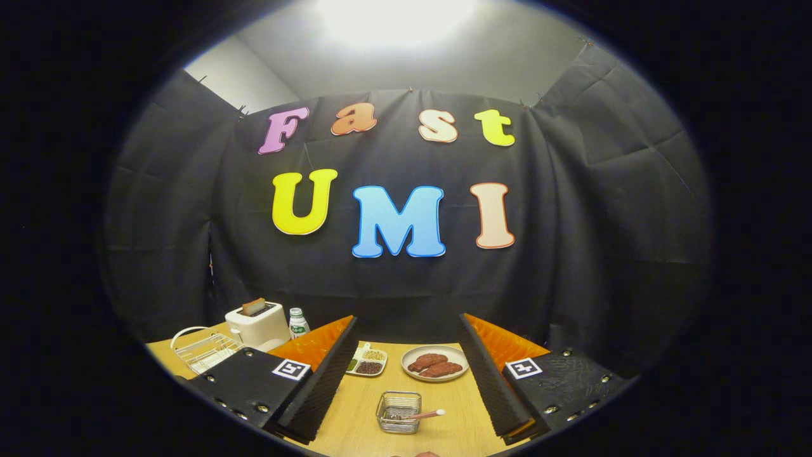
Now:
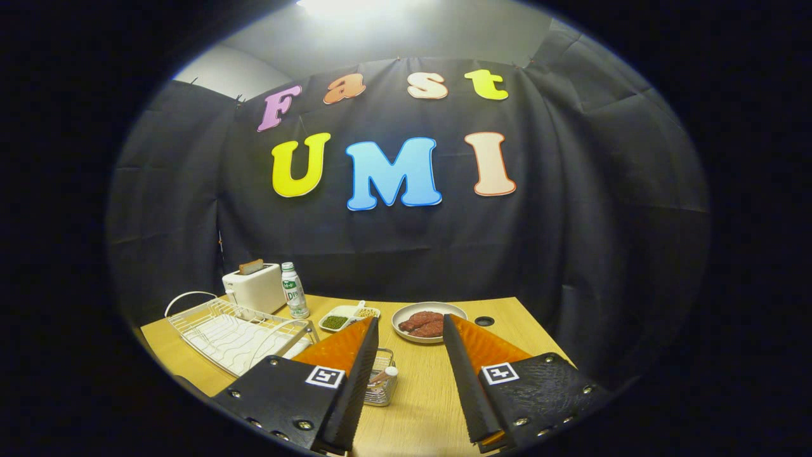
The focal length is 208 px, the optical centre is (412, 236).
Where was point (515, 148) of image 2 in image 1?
[517, 199]
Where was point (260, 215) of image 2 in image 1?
[258, 248]
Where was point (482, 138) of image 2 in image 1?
[487, 189]
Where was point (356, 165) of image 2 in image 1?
[363, 211]
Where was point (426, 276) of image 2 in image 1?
[426, 320]
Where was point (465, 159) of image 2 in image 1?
[469, 211]
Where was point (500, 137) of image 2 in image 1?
[504, 188]
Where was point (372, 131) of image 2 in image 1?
[380, 173]
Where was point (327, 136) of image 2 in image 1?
[334, 173]
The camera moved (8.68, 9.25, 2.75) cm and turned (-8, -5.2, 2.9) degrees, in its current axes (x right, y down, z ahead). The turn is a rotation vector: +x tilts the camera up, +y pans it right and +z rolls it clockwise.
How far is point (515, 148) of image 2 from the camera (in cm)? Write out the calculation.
Match in image 1: (517, 199)
Lens distortion: too large to triangulate
Depth ≈ 68.1 cm
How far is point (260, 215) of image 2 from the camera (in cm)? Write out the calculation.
Match in image 1: (258, 248)
Lens distortion: too large to triangulate
Depth ≈ 75.2 cm
